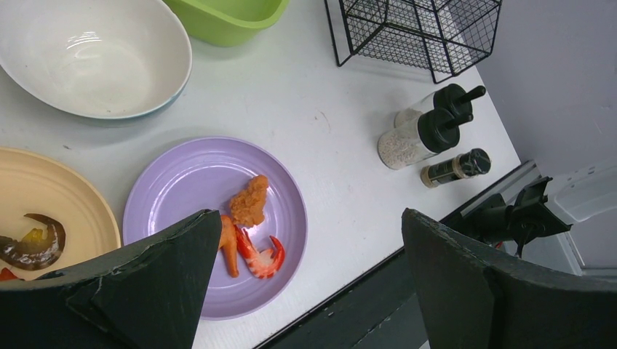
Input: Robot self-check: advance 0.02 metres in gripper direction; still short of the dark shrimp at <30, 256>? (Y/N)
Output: Y
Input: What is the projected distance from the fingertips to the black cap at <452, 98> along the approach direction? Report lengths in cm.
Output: Approx. 30.0 centimetres.
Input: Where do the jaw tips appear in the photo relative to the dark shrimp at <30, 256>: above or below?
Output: In the photo, the jaw tips are above the dark shrimp at <30, 256>.
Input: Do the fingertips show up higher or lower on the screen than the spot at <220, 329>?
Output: The fingertips are higher in the 2D image.
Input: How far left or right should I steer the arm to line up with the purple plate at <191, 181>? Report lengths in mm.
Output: Roughly 134 millimetres to the left.
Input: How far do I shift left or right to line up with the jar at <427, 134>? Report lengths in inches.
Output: About 6.2 inches to the right.
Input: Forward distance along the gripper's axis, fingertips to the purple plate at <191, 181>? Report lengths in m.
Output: About 0.140 metres along the axis.
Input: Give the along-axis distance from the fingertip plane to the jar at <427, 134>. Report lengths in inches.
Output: Approximately 9.5 inches.
